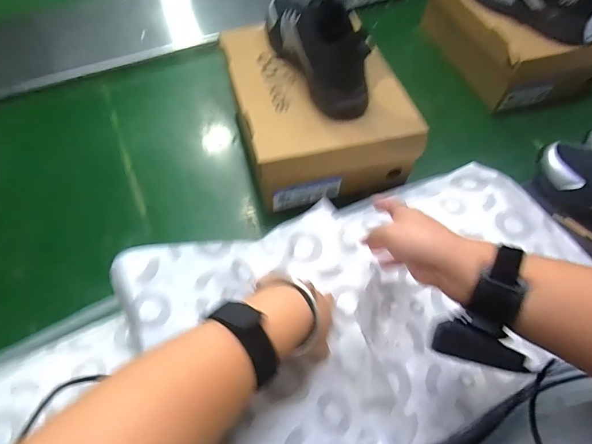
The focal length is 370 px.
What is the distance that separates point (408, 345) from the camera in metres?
0.414

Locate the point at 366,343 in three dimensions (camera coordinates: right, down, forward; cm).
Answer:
(7.6, 13.1, 39.8)

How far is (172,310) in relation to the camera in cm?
33.7

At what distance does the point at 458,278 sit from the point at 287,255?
208 mm

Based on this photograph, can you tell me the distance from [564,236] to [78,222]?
672mm

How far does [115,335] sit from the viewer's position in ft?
1.363

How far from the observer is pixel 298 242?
0.463 m

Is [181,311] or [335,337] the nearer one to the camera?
[181,311]

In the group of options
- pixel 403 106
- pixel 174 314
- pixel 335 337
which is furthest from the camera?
pixel 403 106

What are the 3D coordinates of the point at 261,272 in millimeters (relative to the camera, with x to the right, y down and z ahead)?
(-40, 60, 435)

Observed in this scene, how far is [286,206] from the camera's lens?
22.09 inches

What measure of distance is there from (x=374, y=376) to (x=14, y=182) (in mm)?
585

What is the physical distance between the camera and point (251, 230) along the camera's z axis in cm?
56.1

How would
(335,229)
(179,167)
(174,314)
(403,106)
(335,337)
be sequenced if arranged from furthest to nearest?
(179,167) → (403,106) → (335,229) → (335,337) → (174,314)

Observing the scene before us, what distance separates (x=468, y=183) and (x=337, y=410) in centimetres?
37.0

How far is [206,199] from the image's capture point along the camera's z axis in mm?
584

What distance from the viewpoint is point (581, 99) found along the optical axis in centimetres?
68.2

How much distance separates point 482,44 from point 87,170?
693 mm

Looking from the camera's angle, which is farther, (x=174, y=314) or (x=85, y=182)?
(x=85, y=182)

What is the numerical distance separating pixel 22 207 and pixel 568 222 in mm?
808

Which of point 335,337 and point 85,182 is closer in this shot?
point 335,337

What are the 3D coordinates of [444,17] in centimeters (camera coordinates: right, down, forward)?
(27.9, -38.6, 69.9)

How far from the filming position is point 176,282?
35.8cm
